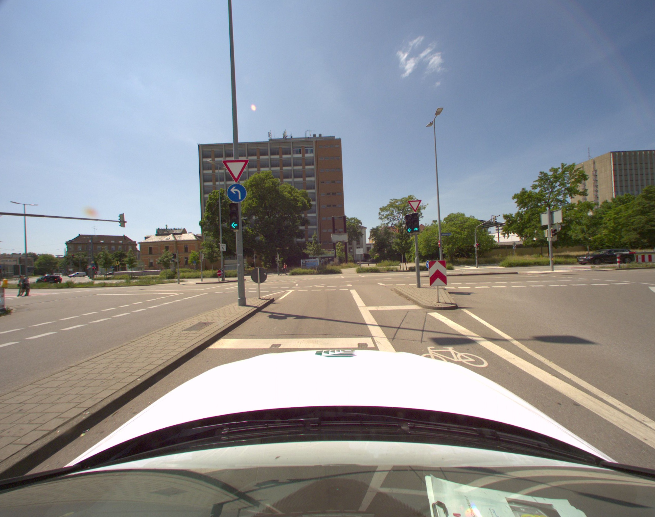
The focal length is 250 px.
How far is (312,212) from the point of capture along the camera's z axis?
2902 inches

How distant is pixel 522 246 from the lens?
49.3 metres

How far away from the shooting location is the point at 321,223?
7344 cm

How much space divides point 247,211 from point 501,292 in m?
42.4

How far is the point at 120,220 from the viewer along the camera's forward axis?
20.7 meters

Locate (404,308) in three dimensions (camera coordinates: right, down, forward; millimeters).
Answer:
(2105, 1466, 7090)

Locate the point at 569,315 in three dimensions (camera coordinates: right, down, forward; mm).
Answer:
(5574, 1366, 5762)

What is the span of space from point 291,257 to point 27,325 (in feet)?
152

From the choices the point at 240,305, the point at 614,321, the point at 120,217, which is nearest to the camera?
the point at 614,321

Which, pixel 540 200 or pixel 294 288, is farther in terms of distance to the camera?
pixel 540 200

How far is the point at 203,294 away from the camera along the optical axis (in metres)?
12.7

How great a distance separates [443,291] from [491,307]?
2330 mm

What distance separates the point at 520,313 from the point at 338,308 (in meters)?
4.64

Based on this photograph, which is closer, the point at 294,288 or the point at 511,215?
the point at 294,288

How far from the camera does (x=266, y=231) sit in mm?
44724

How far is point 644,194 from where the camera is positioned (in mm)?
40187

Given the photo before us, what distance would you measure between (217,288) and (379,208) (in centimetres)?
5204

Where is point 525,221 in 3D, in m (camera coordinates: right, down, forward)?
(31.52, -5.79, 39.86)

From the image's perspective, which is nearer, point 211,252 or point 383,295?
point 383,295

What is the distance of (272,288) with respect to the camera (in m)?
13.9

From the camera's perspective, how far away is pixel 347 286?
13031mm

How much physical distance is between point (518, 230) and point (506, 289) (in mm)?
42230

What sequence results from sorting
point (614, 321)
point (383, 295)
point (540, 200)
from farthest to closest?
point (540, 200) → point (383, 295) → point (614, 321)
